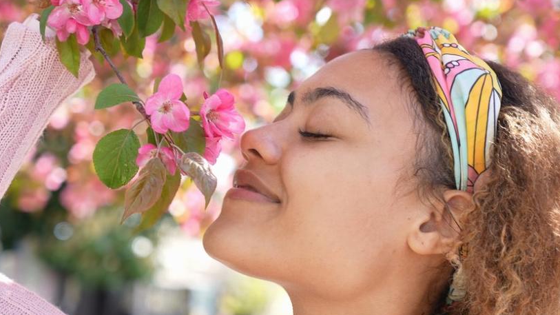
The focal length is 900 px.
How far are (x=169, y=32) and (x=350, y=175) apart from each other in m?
0.42

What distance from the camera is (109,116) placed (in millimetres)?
4482

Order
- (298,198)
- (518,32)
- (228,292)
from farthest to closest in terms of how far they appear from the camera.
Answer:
(228,292) > (518,32) > (298,198)

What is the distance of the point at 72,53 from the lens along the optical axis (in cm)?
154

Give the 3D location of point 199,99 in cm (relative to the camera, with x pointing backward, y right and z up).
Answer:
(-415, -37, 27)

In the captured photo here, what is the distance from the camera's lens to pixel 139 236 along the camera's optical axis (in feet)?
36.5

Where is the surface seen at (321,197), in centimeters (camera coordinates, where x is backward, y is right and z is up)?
(-162, 8, -7)

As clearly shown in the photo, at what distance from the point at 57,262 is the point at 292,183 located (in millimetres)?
10033

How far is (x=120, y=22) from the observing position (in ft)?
4.84

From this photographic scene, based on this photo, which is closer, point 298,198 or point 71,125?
point 298,198

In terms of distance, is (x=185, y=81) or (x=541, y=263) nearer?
(x=541, y=263)

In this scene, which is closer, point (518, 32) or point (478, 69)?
point (478, 69)

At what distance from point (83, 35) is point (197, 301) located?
1208 cm

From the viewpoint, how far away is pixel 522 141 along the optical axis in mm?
1681

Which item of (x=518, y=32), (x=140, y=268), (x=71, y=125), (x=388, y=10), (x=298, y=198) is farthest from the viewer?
(x=140, y=268)

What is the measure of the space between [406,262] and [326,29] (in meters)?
1.55

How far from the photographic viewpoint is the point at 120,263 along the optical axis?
38.0ft

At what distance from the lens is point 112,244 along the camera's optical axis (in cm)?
1117

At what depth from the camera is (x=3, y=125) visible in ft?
5.24

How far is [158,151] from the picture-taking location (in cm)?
142

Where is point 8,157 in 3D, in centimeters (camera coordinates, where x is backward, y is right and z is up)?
(-161, -49, 0)

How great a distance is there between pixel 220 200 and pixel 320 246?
4.01 meters

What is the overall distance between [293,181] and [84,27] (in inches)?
18.0
